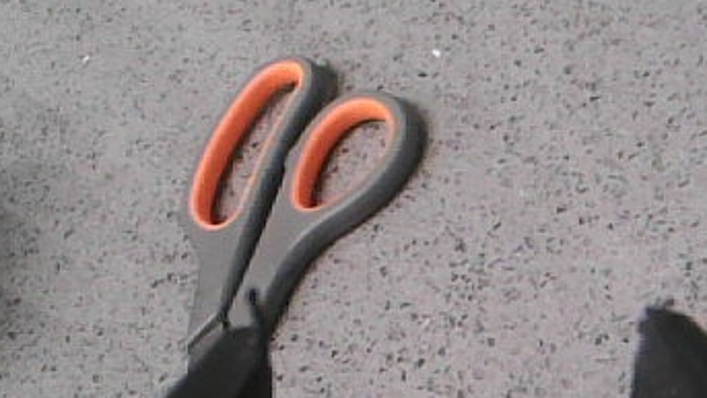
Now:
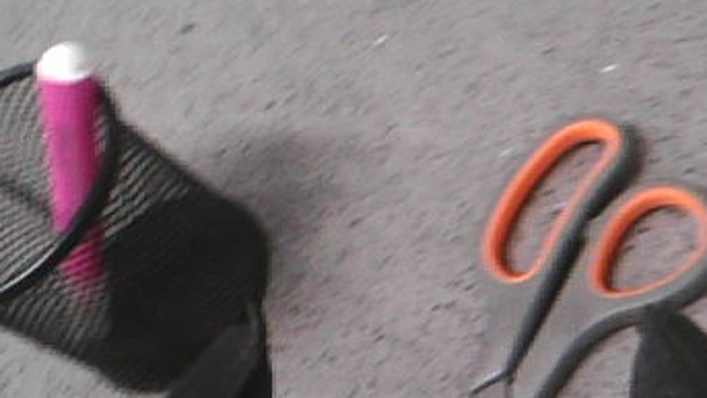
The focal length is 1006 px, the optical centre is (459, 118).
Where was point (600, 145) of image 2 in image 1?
[295, 85]
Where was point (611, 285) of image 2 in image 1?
[314, 202]
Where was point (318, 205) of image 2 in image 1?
[31, 228]
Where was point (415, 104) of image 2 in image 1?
[122, 105]
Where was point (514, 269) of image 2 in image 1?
[222, 217]
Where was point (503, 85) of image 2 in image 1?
[204, 64]
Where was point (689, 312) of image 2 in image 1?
[393, 210]
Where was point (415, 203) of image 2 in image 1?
[127, 194]
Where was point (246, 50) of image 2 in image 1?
out of view
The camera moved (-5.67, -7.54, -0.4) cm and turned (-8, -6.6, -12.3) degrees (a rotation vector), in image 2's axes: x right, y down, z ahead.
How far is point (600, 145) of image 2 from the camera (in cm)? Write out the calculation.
In image 1: (295, 85)
Lens distortion: small
Corrected for the turn = (295, 85) rotated by (8, 6.6, 12.3) degrees = (436, -77)
Shift in y = -77 − 145 = -222 px
Pixels from centre = -77 − 118 = -195 px
Depth = (focal length × move down − pixels from centre × move ahead) / shift = (1006 × (-7.54) − (-195) × (-0.4)) / (-222) = (-7585.24 − 78) / (-222) = -7663.24 / (-222) = 34.5 cm
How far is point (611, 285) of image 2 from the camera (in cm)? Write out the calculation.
In image 1: (314, 202)
Lens distortion: small
Corrected for the turn = (314, 202) rotated by (8, 6.6, 12.3) degrees = (431, 42)
Shift in y = 42 − 285 = -243 px
Pixels from centre = 42 − 118 = -76 px
Depth = (focal length × move down − pixels from centre × move ahead) / shift = (1006 × (-7.54) − (-76) × (-0.4)) / (-243) = (-7585.24 − 30.4) / (-243) = -7615.64 / (-243) = 31.3 cm
